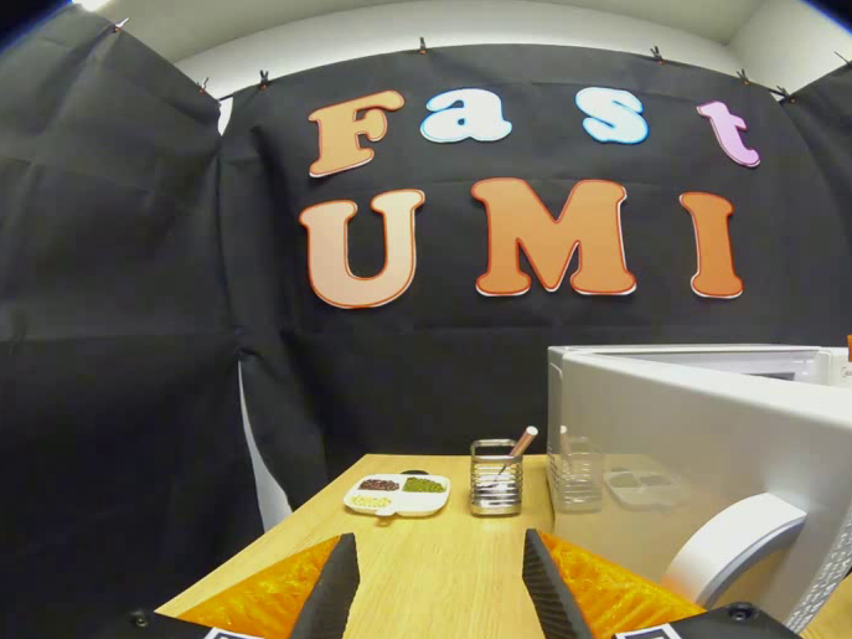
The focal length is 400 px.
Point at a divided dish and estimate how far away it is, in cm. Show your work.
Location: (397, 495)
Edges: (346, 495), (449, 495)
Apparent size = 449 − 346 = 103 px
Physical size ≈ 16.8 cm
Depth = focal length × physical size / apparent size = 400 × 16.8 / 103 = 65.2 cm
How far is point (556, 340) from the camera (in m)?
0.87
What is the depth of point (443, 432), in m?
0.95
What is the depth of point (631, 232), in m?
0.79
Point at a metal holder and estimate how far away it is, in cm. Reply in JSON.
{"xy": [495, 478], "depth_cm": 57.7}
